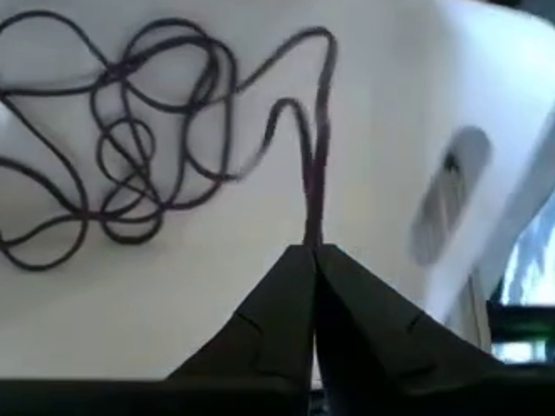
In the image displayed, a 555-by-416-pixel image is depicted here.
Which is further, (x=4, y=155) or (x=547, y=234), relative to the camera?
(x=547, y=234)

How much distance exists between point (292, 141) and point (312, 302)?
0.157 m

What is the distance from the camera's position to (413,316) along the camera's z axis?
2.93 inches

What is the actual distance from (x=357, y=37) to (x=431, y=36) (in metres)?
0.031

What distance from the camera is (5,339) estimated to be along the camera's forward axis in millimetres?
169

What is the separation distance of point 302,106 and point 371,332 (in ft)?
0.542

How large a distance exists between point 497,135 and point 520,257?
1.795m

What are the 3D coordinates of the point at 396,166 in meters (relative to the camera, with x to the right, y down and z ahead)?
(0.050, -0.017, 0.228)

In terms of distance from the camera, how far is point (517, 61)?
168 mm

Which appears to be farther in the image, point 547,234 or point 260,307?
point 547,234

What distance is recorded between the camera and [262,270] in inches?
9.63

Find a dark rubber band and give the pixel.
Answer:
[312,156]

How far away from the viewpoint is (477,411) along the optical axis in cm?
4.3

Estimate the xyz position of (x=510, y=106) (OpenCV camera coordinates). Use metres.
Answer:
(0.076, -0.033, 0.177)

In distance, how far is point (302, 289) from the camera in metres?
0.084

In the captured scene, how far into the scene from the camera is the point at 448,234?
202 millimetres

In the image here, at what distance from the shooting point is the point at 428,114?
211 millimetres
